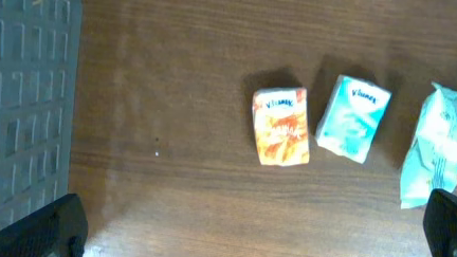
Does the teal tissue pack at pixel 359,99 fit in 2 centimetres of space side to side?
No.
